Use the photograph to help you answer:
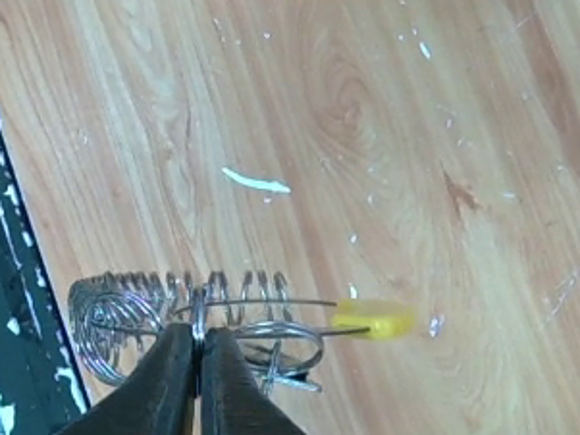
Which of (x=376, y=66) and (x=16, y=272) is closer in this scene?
(x=16, y=272)

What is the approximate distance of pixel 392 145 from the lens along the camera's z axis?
0.376 m

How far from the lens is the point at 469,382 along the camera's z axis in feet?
1.206

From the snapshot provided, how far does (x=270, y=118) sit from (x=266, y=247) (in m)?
0.064

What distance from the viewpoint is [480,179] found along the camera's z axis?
0.378 meters

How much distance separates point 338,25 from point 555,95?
114mm

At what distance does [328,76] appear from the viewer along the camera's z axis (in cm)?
37.7

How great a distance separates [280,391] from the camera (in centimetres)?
36.0

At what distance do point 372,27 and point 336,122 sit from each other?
0.168 feet

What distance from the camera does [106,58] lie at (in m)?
0.368

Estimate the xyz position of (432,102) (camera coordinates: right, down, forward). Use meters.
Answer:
(0.070, -0.056, 0.380)

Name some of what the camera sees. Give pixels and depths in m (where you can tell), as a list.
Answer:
- yellow sleeve (376, 320): 0.367 m
- keyring (137, 308)

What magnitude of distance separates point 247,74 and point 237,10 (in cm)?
3.3

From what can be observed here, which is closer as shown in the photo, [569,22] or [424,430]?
[424,430]

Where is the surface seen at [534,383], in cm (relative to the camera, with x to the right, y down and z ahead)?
(11.8, 8.1, 37.0)

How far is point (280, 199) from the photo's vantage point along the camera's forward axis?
36.8 cm

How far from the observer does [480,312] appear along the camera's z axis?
0.371 meters
